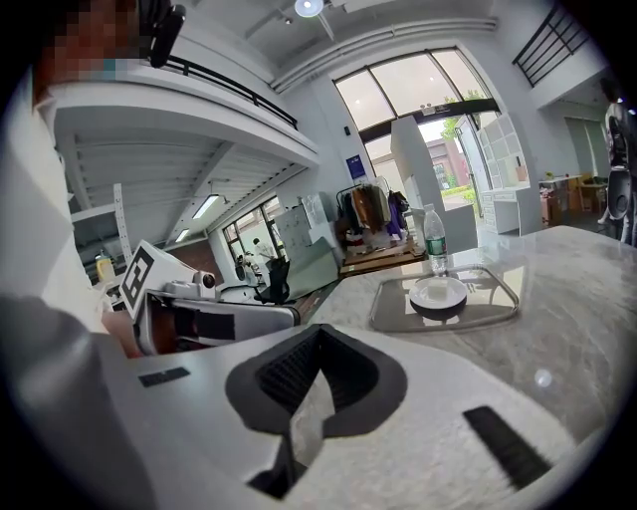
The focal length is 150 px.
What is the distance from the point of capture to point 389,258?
224.4cm

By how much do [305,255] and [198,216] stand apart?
2.857 metres

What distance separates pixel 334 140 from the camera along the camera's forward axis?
9.337 ft

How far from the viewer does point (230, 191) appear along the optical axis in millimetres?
3365

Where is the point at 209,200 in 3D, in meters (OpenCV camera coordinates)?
(-2.244, -1.013, 2.563)

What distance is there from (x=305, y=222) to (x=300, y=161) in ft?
4.127

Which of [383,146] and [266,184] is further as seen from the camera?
[266,184]

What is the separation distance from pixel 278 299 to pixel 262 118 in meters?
2.742

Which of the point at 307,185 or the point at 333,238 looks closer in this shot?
the point at 333,238

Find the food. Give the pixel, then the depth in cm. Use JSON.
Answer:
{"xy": [435, 290], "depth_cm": 34.0}

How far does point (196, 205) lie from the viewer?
314.6cm

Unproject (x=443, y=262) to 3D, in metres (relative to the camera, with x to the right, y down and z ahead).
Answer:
(0.409, 0.039, 0.418)

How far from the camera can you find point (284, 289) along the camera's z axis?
2534mm

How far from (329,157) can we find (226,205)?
3.453m

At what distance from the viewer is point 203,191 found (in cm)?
266.6

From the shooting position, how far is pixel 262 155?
2476 millimetres

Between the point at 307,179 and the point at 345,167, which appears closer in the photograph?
the point at 345,167

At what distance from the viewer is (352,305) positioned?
1.511 feet
